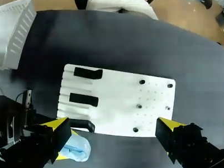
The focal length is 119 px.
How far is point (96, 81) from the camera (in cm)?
28.2
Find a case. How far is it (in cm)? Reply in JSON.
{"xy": [77, 149], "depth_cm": 12.6}
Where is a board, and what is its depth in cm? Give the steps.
Location: (124, 99)
Opposite edges: (110, 134), (120, 71)
Size in the image = √((120 - 110)² + (134 - 71)²) = 64 px
True size ≈ 15.8 cm
Depth = focal length · true size / size in the image = 119 · 15.8 / 64 = 29.4 cm
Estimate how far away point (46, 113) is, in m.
0.265
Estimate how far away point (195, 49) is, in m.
0.332
